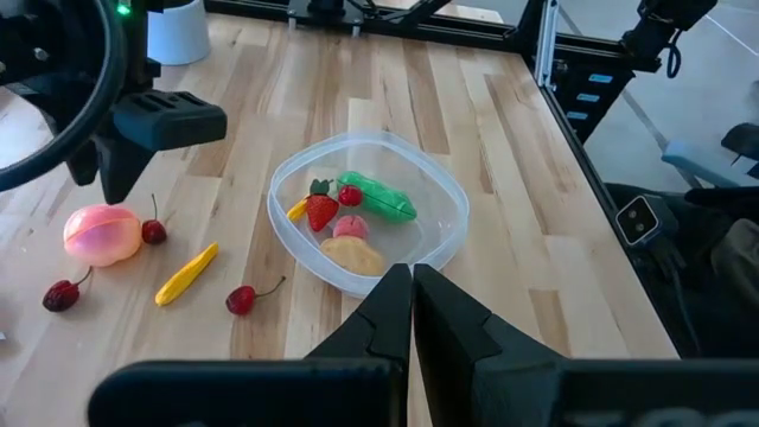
Question: Based on the image, should the gripper go left or right to retreat from the strawberry at (323, 208)?
Answer: right

Question: Hey, how would you shift the strawberry at (323, 208) so it ends up where the green pepper at (386, 201) is? Use the camera's left/right, up/down and forward/back. (Unit: metres)
Answer: 0.060 to the right, 0.008 up and 0.020 forward

